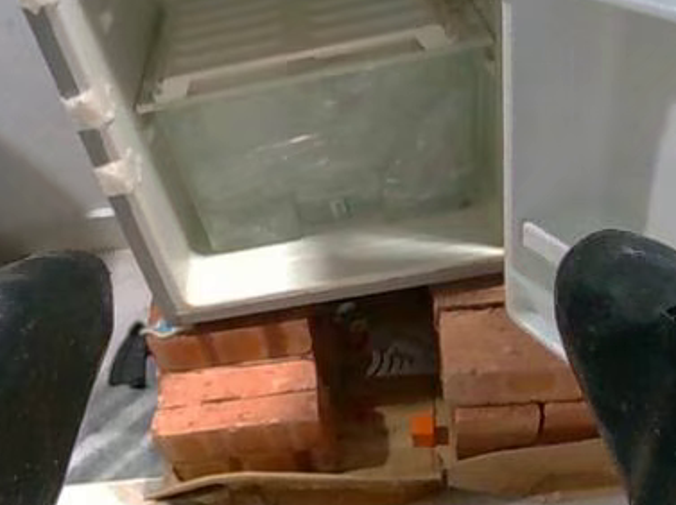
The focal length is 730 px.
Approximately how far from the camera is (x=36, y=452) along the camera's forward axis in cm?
7.3

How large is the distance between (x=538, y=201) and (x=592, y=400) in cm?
50.8

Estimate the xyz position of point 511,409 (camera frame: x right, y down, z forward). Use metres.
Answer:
(0.192, 0.173, 0.811)

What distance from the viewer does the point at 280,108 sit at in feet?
2.54

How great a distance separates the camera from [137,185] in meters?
0.75

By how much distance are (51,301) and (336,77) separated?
2.306 feet

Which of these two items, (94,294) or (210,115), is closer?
(94,294)

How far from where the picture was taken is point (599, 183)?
56.4 centimetres

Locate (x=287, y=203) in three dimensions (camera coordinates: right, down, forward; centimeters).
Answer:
(-6.0, -6.0, 86.4)

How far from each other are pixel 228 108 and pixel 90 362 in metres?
0.70

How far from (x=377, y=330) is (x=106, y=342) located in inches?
38.50

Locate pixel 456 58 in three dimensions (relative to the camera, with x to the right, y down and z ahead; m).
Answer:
(0.122, -0.202, 0.750)

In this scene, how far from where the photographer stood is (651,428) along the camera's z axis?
0.261 feet

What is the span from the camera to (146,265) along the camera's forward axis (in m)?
0.79

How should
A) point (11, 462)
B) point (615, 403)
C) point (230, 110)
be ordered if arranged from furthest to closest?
point (230, 110) → point (615, 403) → point (11, 462)

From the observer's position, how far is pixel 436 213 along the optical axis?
34.91 inches

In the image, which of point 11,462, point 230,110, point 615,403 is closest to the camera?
point 11,462

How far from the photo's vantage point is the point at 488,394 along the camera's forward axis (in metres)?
0.80

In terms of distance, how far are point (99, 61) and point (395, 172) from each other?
0.36m

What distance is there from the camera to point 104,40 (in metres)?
0.69

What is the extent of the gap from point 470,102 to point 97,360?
2.431 ft

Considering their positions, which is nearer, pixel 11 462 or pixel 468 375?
pixel 11 462

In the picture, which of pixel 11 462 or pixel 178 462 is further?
pixel 178 462
